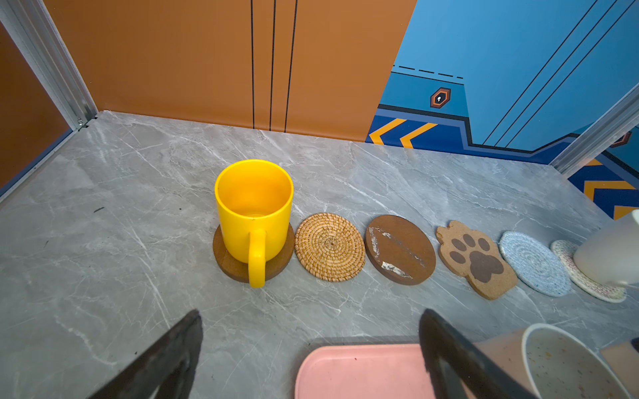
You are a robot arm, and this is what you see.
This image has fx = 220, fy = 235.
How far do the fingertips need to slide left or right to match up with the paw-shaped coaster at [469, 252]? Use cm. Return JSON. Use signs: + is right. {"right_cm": 25.9}
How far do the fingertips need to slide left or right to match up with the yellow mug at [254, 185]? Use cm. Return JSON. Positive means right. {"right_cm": -6.8}
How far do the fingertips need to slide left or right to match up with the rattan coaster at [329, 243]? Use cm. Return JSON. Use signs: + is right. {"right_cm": 3.0}
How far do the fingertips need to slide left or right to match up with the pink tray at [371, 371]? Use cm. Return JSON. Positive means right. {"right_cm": 6.6}
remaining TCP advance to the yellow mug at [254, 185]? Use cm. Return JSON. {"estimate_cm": 19.4}
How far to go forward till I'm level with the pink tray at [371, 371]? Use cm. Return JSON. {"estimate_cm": 7.3}
